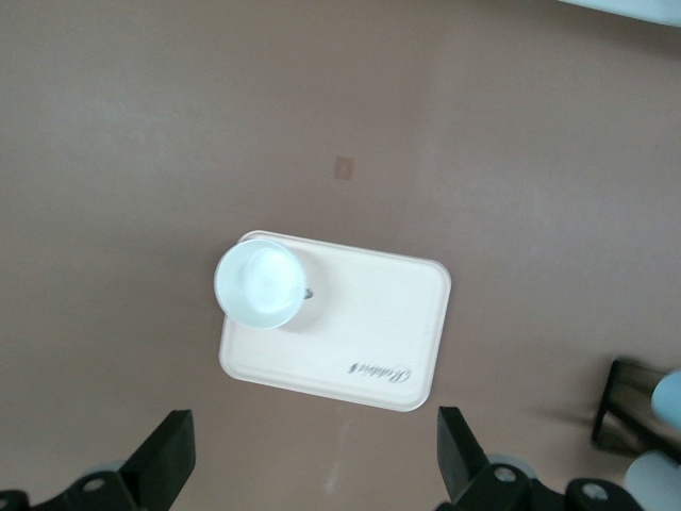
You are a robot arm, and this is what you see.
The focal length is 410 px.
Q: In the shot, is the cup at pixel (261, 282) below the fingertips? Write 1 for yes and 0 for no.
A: 0
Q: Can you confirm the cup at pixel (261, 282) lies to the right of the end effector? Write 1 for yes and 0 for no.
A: 0
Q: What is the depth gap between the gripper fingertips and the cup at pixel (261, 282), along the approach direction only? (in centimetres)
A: 41.2 centimetres
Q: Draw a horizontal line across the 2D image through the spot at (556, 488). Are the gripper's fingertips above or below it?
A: above
